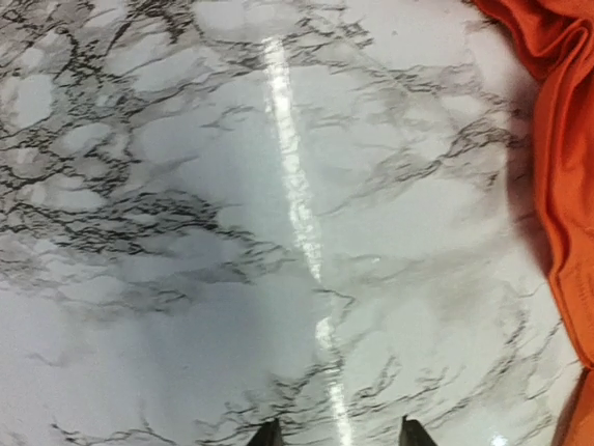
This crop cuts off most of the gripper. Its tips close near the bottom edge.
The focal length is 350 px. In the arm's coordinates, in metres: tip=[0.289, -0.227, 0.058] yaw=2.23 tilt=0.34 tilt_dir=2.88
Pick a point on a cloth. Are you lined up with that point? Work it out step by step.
Cloth: pixel (593, 52)
Where the gripper would land: (308, 358)
Offset right in the image: about 0.136 m
Offset up in the image: about 0.140 m
Image right, in the arm's axes = (cos(yaw), sin(yaw)) = (cos(2.23), sin(2.23)) = (-0.612, 0.790)
Image up, in the arm's axes = (-sin(yaw), cos(yaw)) = (-0.790, -0.612)
Move = offset right * image right + offset up * image up = 0.136 * (-0.612, 0.790) + 0.140 * (-0.790, -0.612) = (-0.194, 0.022) m
New position = tip + move = (0.289, -0.227) + (-0.194, 0.022) = (0.095, -0.205) m
Length of the move = sqrt((-0.194)^2 + 0.022^2) = 0.195 m
Lined up (within 0.02 m)? 0.195 >= 0.02, so no
